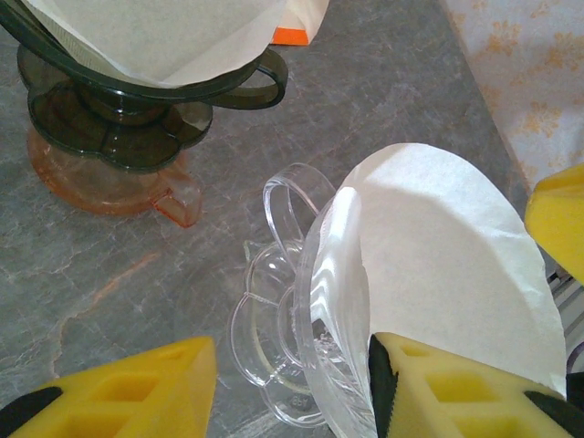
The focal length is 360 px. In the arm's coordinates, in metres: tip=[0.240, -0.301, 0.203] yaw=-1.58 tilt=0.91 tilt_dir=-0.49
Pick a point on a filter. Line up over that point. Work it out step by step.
Filter: at (438, 265)
Spot straight below the gripper: (158, 345)
Offset right in the image: about 0.082 m
Offset up in the image: about 0.033 m
Image right, in the arm's axes = (cos(yaw), sin(yaw)) = (cos(-1.58), sin(-1.58)) = (-0.009, -1.000)
Image up, in the arm's axes = (-sin(yaw), cos(yaw)) = (1.000, -0.009)
Move = offset right * image right + offset up * image up = 0.082 * (-0.009, -1.000) + 0.033 * (1.000, -0.009) = (0.032, -0.082) m
New position = tip + move = (0.240, -0.301) + (0.032, -0.082) = (0.272, -0.383) m
Distance to move = sqrt(0.032^2 + (-0.082)^2) = 0.088 m
Lined up already (within 0.02 m)? 0.088 >= 0.02, so no
